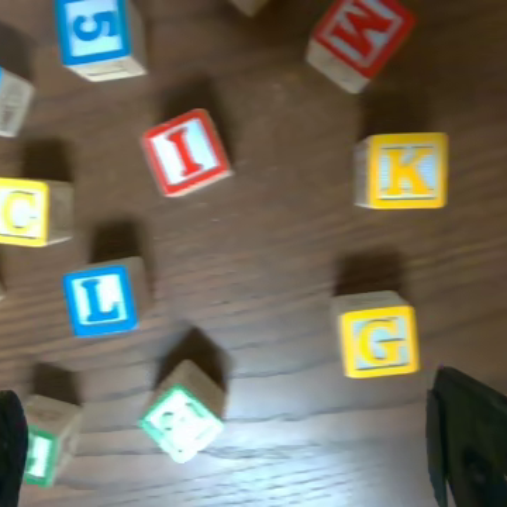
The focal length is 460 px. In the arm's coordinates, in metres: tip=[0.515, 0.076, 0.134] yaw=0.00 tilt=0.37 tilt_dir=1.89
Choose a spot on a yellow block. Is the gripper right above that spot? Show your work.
Yellow block: at (407, 155)
Going straight down, the gripper lands at: (248, 299)
Gap right in the image ≈ 0.066 m
Gap up in the image ≈ 0.068 m
Image right, in the arm's axes = (cos(yaw), sin(yaw)) = (cos(0.00), sin(0.00)) = (1.000, 0.000)
Image up, in the arm's axes = (-sin(yaw), cos(yaw)) = (0.000, 1.000)
Move = gap right × image right + gap up × image up = 0.066 × (1.000, 0.000) + 0.068 × (0.000, 1.000) = (0.066, 0.068) m
Target = tip + move = (0.515, 0.076) + (0.066, 0.068) = (0.581, 0.144) m
Distance to move = √(0.066² + 0.068²) = 0.095 m
Lined up (within 0.02 m)? 0.095 ≥ 0.02, so no
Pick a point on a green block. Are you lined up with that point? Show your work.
Green block: at (179, 423)
Going straight down, the gripper lands at: (248, 299)
Gap right in the image ≈ -0.029 m
Gap up in the image ≈ -0.054 m
Image right, in the arm's axes = (cos(yaw), sin(yaw)) = (cos(0.00), sin(0.00)) = (1.000, 0.000)
Image up, in the arm's axes = (-sin(yaw), cos(yaw)) = (0.000, 1.000)
Move = gap right × image right + gap up × image up = -0.029 × (1.000, 0.000) + (-0.054) × (0.000, 1.000) = (-0.029, -0.054) m
Target = tip + move = (0.515, 0.076) + (-0.029, -0.054) = (0.486, 0.022) m
Distance to move = √((-0.029)² + (-0.054)²) = 0.061 m
Lined up (within 0.02 m)? 0.061 ≥ 0.02, so no
